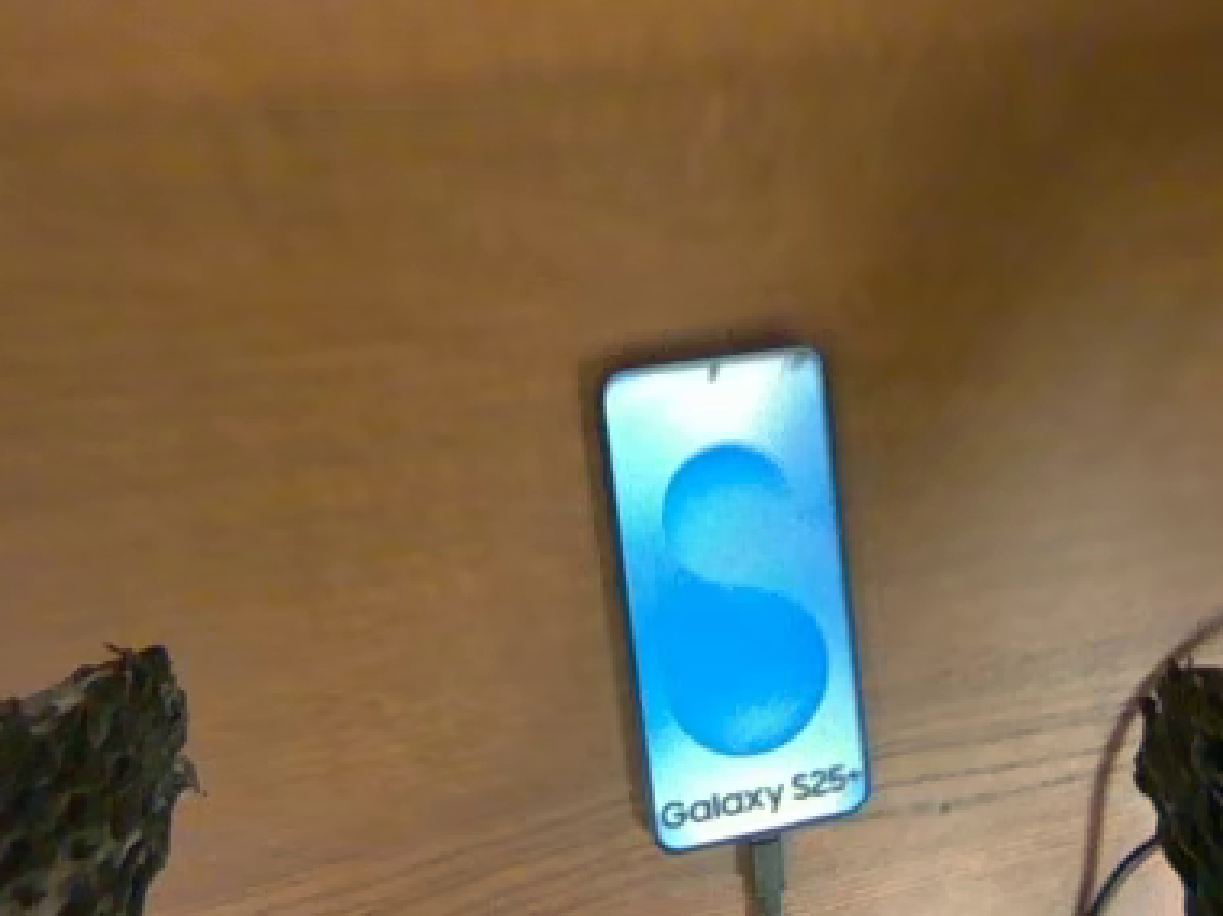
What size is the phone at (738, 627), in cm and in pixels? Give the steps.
Real size ≈ 15.7 cm
Edge pixels: (709, 359), (762, 834)
Apparent size = √((762 − 709)² + (834 − 359)²) = 478 px
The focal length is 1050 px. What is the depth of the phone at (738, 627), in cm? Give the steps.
Depth = focal length × real size ÷ apparent size = 1050 × 15.7 ÷ 478 = 34.5 cm
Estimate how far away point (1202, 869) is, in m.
0.09
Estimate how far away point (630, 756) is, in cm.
34.2
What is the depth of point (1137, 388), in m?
0.38
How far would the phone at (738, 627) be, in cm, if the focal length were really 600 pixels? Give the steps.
Depth = focal length × real size ÷ apparent size = 600 × 15.7 ÷ 478 = 19.7 cm
